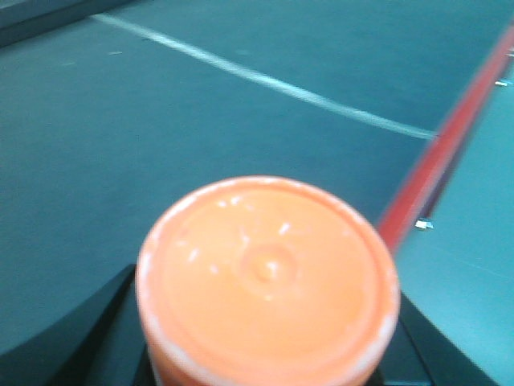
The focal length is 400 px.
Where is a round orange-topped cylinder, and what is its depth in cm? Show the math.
Pixel: (267, 281)
Edge pixels: (136, 281), (397, 281)
Span in the image = 397 - 136 = 261 px
Actual span ≈ 5.4 cm
Distance = focal length × actual span / span in the image = 400 × 5.4 / 261 = 8.3 cm
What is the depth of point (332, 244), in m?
0.090
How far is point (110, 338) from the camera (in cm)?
8.9
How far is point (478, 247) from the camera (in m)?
1.266
